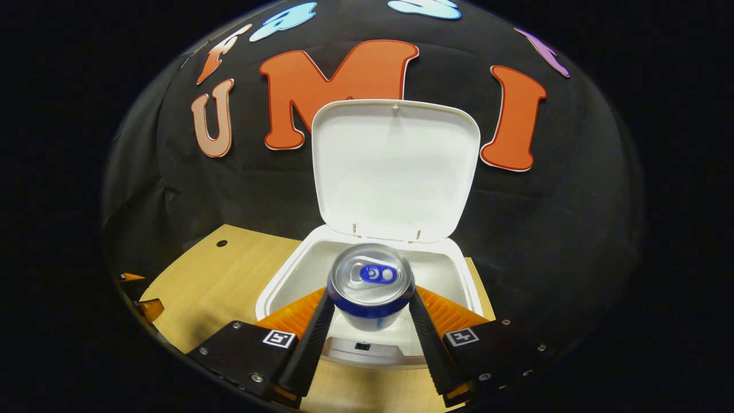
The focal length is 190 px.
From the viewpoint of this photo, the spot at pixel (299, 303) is 4.4 inches away.
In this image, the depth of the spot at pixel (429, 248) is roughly 9.1 inches.
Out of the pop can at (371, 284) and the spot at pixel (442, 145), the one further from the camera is the spot at pixel (442, 145).
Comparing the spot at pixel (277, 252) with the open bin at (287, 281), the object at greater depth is the spot at pixel (277, 252).
